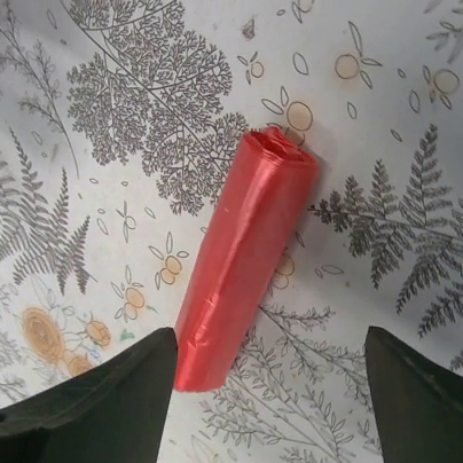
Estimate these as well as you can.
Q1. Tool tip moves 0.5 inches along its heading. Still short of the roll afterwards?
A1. Yes

